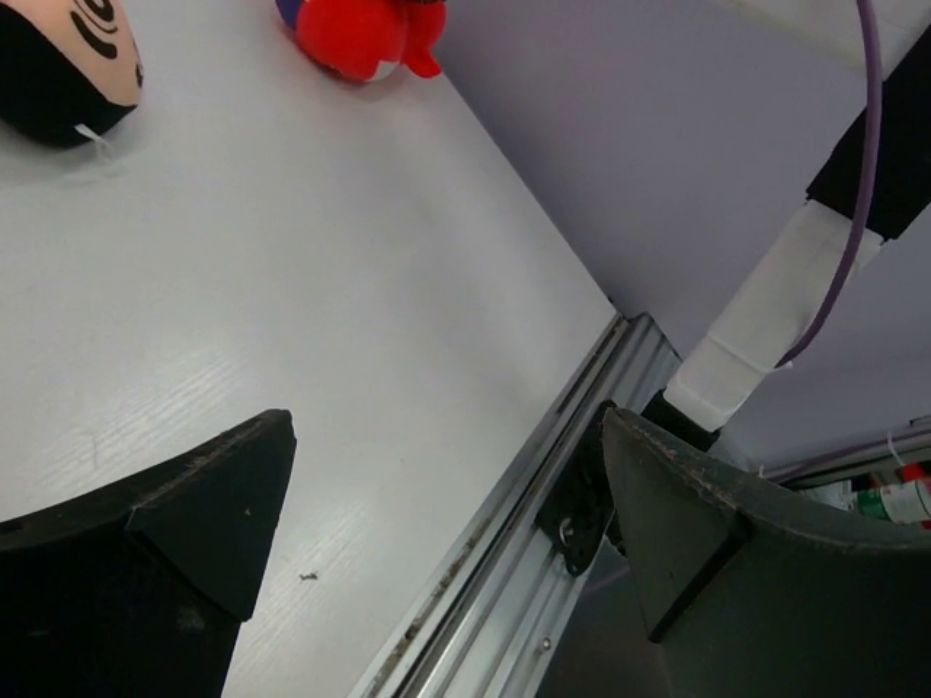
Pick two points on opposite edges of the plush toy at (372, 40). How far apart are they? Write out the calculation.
Actual span: about 13.7 cm
Edge pixels: (296, 40), (435, 40)
Span in the image = 435 - 296 = 139 px
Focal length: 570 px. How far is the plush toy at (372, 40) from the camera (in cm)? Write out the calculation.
Depth = focal length * actual span / span in the image = 570 * 13.7 / 139 = 56.2 cm
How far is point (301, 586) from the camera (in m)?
0.367
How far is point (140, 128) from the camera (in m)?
0.417
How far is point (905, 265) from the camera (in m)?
0.613
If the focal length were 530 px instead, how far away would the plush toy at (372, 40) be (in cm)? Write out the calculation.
Depth = focal length * actual span / span in the image = 530 * 13.7 / 139 = 52.2 cm
